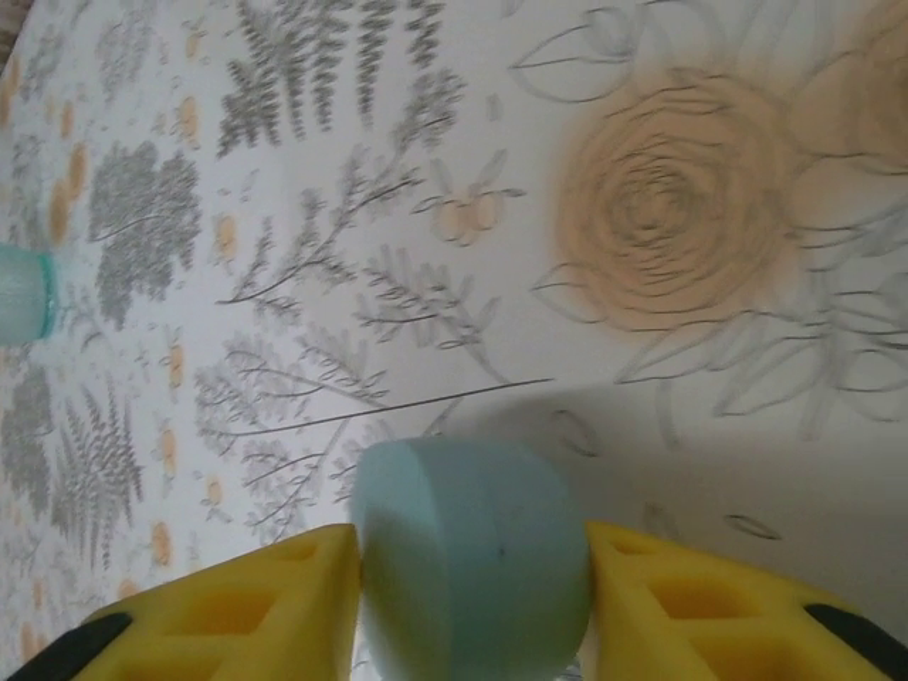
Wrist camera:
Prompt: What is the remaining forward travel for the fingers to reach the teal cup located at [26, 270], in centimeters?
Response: Projected onto the approach axis, the distance from the fingertips to the teal cup located at [26, 270] comes to 23.9 cm.

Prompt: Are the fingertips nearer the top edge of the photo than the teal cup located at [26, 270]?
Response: No.

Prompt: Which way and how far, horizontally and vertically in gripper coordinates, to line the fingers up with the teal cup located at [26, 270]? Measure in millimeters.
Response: The sideways and vertical offset from the gripper's axis to the teal cup located at [26, 270] is 252 mm to the left and 27 mm down.

